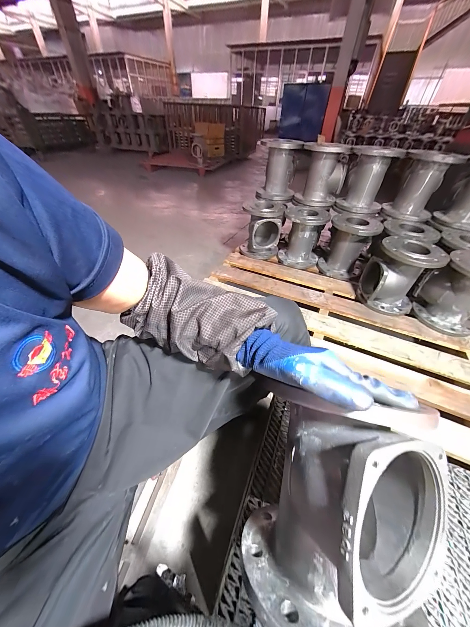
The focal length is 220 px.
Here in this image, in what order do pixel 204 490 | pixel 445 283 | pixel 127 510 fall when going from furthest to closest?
pixel 445 283
pixel 204 490
pixel 127 510

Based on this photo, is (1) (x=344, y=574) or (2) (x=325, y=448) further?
(2) (x=325, y=448)

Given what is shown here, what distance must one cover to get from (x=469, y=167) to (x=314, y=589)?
4.723 feet

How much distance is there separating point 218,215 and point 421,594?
216.6cm

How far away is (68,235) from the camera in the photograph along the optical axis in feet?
0.597

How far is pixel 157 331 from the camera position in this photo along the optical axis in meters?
0.316

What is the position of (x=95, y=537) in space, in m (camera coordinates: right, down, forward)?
(-0.171, 0.276, 0.269)

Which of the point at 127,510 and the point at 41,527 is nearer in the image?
the point at 41,527

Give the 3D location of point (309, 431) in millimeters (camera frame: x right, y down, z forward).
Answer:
(94, 149, 277)

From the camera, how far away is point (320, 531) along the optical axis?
218mm

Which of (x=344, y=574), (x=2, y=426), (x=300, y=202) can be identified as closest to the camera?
(x=2, y=426)

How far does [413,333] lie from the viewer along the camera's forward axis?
0.832m

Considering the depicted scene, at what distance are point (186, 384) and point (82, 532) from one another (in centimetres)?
20.8

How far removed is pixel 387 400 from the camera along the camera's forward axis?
231 mm

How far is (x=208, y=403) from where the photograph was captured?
34.6cm

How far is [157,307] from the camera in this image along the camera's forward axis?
0.300 meters

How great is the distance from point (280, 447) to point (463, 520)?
0.337 metres

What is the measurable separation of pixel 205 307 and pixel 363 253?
4.039 feet

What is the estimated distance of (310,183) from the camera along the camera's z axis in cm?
110.3

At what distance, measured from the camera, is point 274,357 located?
0.254m

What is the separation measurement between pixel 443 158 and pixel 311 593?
128.2 cm

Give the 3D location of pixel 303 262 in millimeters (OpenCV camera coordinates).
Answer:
(359, -266, 1146)

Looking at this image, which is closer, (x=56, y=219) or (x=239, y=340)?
(x=56, y=219)
